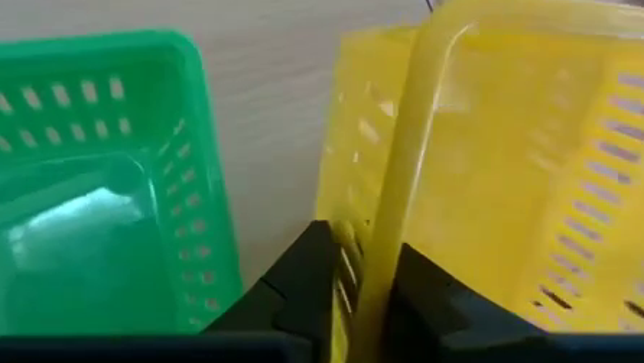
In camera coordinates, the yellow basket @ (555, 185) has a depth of 6 in.
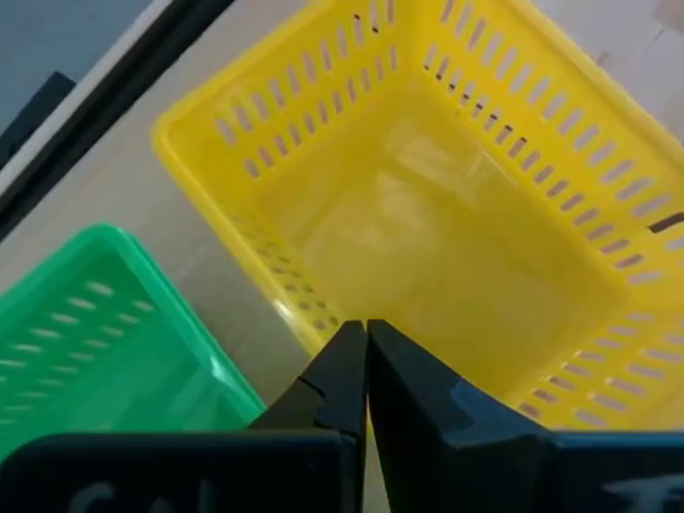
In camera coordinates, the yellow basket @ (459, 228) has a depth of 7 in.
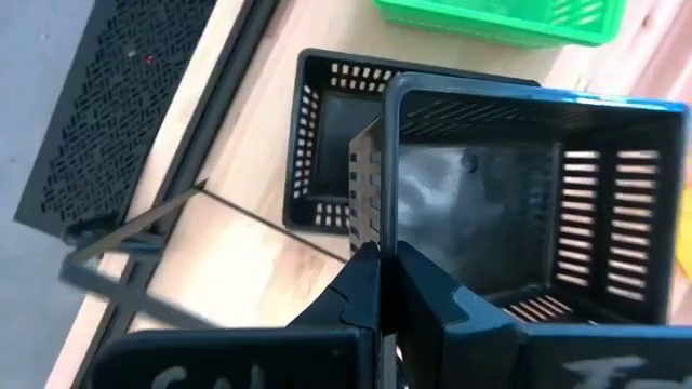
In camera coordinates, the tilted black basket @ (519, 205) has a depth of 8 in.
